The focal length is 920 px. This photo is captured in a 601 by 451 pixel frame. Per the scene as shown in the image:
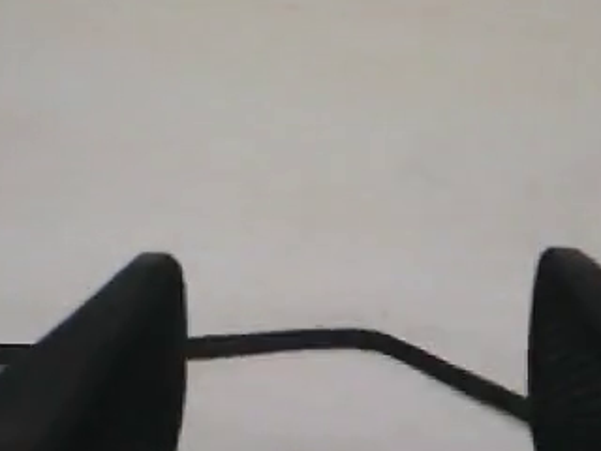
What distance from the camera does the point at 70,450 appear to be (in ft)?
0.246

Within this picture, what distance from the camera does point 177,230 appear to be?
0.341 m

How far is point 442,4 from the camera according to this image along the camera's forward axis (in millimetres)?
356

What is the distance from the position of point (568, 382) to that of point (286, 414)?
0.231 m

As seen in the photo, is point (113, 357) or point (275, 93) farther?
point (275, 93)

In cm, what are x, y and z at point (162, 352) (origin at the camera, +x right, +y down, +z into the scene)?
(-1.5, 1.4, 10.6)

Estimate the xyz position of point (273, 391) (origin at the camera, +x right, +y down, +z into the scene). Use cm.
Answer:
(-0.9, 5.6, 32.7)

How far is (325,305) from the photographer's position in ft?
1.090

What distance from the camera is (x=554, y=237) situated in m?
0.333

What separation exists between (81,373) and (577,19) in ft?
1.009

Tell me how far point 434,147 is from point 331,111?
0.041 meters

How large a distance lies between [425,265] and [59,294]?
0.130 m

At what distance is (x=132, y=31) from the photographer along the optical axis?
0.361m

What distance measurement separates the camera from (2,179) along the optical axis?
35.0 centimetres

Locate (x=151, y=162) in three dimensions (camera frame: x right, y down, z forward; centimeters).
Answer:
(-5.6, -2.4, 34.8)

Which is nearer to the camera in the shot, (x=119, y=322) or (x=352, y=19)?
(x=119, y=322)

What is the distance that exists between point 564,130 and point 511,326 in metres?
0.075

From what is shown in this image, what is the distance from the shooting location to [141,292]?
104 millimetres

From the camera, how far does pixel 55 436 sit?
76 millimetres

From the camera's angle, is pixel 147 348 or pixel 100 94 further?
pixel 100 94
